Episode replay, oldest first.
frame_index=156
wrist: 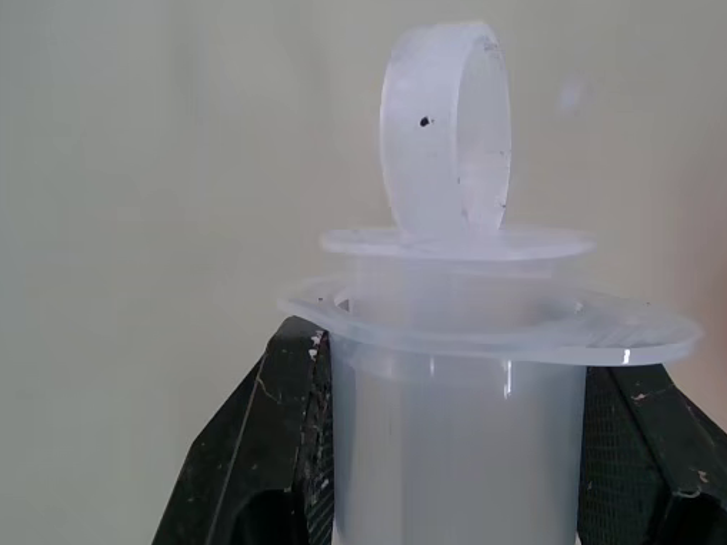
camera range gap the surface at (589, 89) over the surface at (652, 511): 5.9 centimeters
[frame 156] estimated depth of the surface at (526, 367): 7.0 centimeters
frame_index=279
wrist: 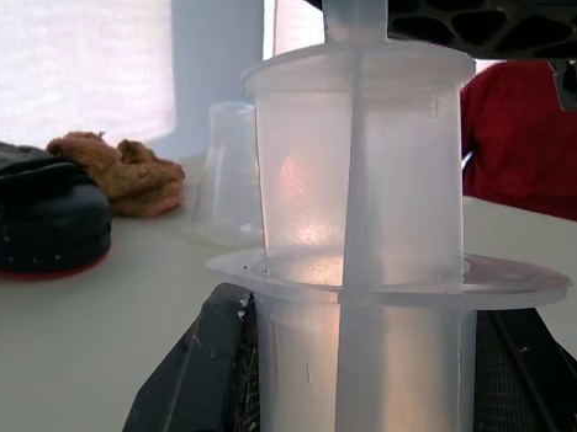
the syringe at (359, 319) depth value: 7.3 centimeters
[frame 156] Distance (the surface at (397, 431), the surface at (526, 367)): 1.9 centimeters
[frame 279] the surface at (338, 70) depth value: 7.6 centimeters
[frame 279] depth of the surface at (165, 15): 89.9 centimeters
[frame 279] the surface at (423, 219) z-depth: 7.9 centimeters
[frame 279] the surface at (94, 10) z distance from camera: 79.8 centimeters
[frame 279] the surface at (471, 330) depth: 7.3 centimeters
